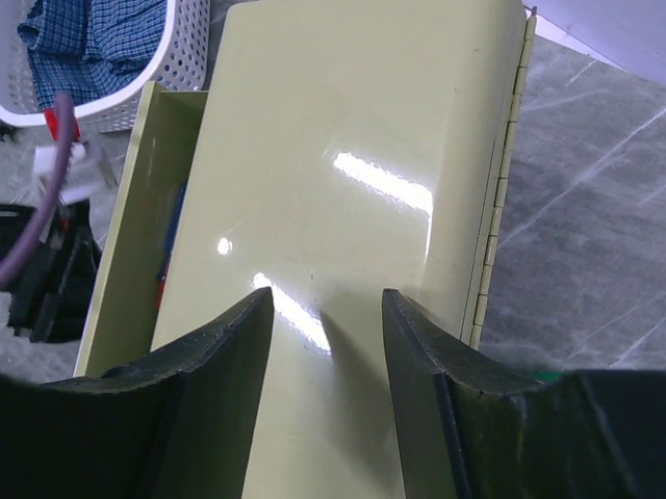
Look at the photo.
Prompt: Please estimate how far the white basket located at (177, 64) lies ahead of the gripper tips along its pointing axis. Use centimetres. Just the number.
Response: 30

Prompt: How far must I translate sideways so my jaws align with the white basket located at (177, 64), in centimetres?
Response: left by 15

